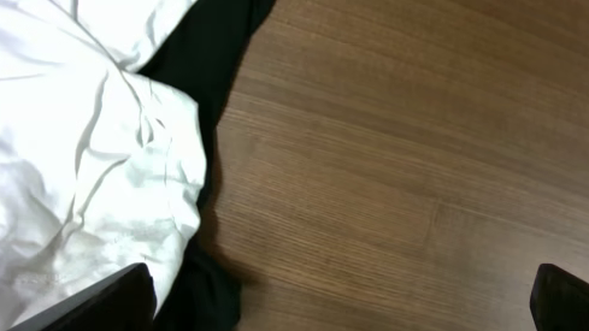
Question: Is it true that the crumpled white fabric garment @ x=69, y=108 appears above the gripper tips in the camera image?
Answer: Yes.

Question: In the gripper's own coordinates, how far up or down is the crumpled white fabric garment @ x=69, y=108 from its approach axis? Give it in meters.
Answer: Down: 0.020 meters.

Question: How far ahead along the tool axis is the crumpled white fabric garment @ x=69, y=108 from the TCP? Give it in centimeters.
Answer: 17.3 centimeters.

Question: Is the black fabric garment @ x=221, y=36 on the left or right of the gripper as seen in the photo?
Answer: Left.

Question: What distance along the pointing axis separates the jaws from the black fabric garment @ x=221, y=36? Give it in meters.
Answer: 0.247 meters.

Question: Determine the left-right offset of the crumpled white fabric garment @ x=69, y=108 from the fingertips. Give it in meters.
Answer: Left: 0.185 meters.

